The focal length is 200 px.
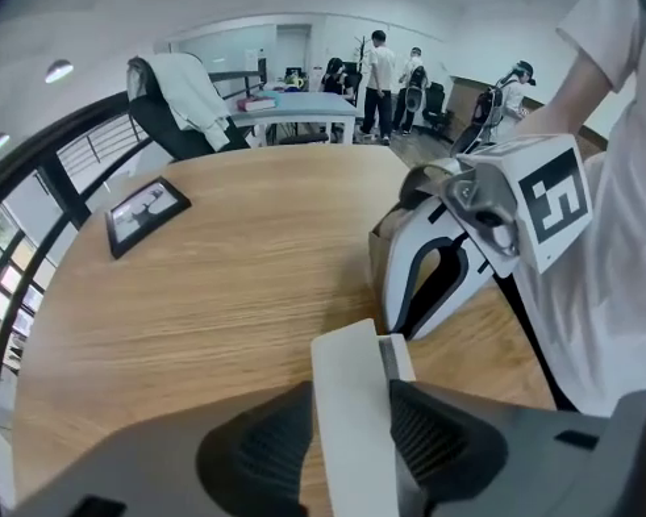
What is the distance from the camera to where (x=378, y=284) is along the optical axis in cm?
15.3

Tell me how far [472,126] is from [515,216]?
2.44m

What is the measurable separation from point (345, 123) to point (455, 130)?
11.606 feet

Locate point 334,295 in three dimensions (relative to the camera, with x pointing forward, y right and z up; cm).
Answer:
(20.3, 1.2, -3.8)

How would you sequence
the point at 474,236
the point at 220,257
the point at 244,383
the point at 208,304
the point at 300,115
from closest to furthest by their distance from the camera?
the point at 474,236 < the point at 244,383 < the point at 208,304 < the point at 220,257 < the point at 300,115

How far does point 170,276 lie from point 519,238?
360mm

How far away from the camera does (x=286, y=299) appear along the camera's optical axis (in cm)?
20.1

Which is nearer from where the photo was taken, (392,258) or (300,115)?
(392,258)

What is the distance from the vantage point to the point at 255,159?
1.432 feet

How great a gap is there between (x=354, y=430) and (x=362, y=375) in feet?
0.11

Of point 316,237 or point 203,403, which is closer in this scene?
point 203,403

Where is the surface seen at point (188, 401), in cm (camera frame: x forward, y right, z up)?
(13.4, -12.4, -12.2)

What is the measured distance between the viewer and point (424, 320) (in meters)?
0.15

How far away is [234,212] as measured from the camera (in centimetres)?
30.1

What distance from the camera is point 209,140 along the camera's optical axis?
2.092ft

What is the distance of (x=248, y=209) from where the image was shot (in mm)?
304

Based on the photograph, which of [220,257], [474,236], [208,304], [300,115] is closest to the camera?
[474,236]

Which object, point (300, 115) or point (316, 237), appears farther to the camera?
point (300, 115)

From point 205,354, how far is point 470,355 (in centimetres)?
26.2

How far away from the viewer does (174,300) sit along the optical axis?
0.20 metres

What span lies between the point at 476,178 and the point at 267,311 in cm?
20.9

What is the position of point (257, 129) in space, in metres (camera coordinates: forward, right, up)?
(2.731, -1.007, 1.939)

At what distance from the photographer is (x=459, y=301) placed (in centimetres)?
14.2
